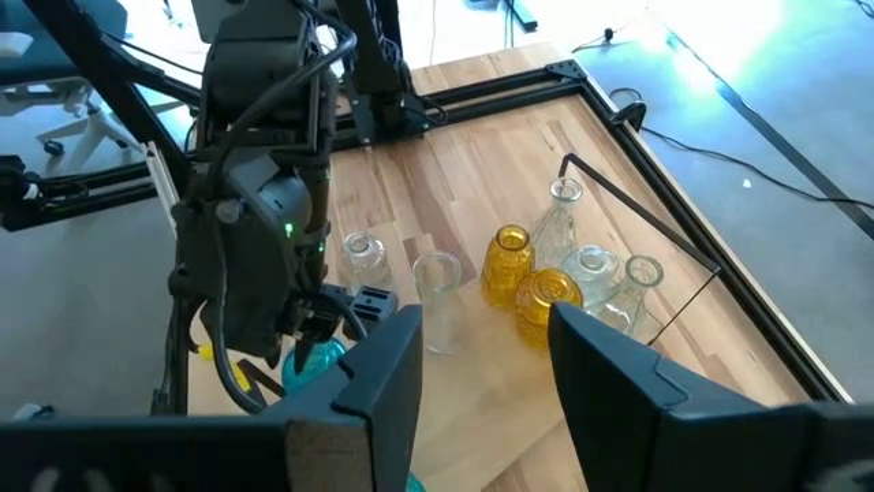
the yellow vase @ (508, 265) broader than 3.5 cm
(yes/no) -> yes
